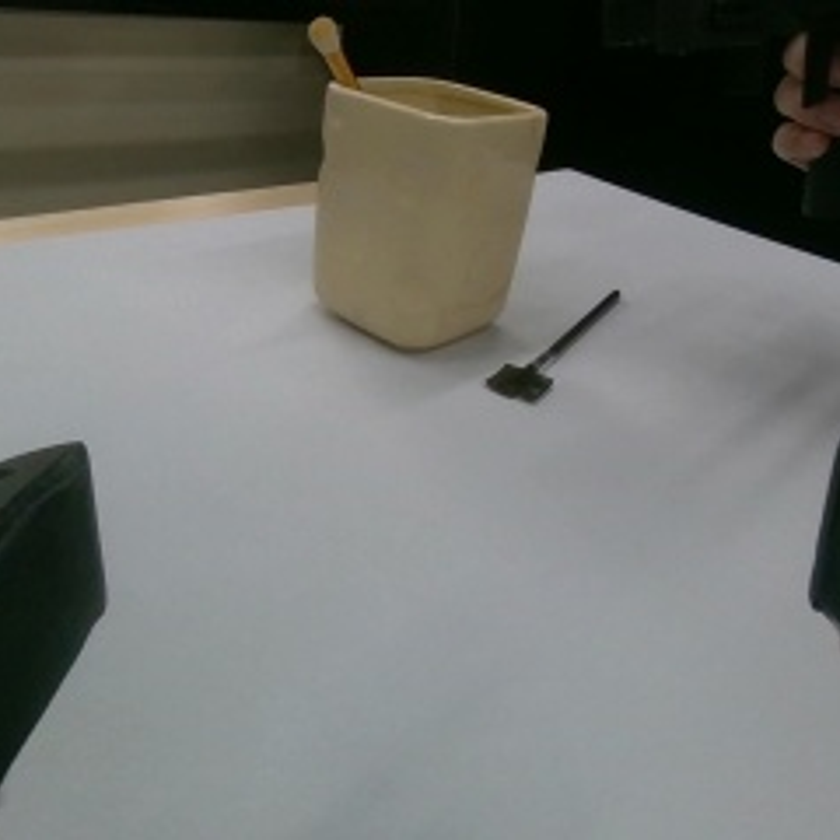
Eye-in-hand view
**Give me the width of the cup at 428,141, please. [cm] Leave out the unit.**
9.7

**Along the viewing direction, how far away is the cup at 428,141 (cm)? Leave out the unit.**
31.1

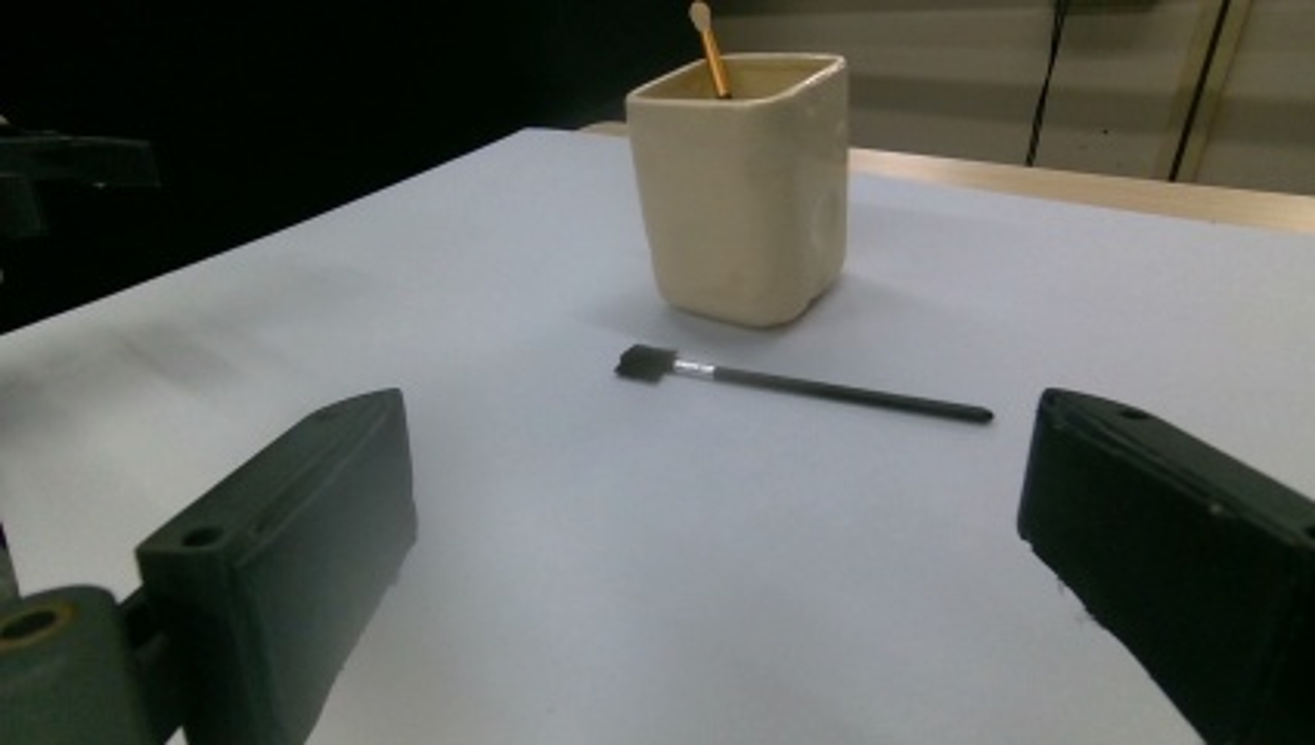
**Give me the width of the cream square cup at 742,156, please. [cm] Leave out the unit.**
9.6

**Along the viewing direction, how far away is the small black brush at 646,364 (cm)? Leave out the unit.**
32.1

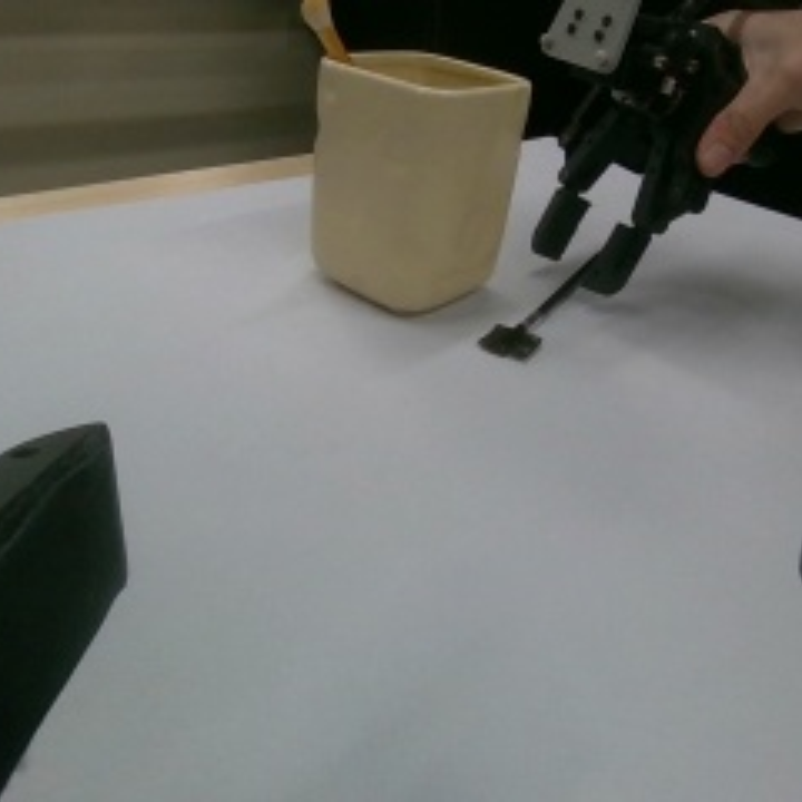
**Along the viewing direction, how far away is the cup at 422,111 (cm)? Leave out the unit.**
31.0

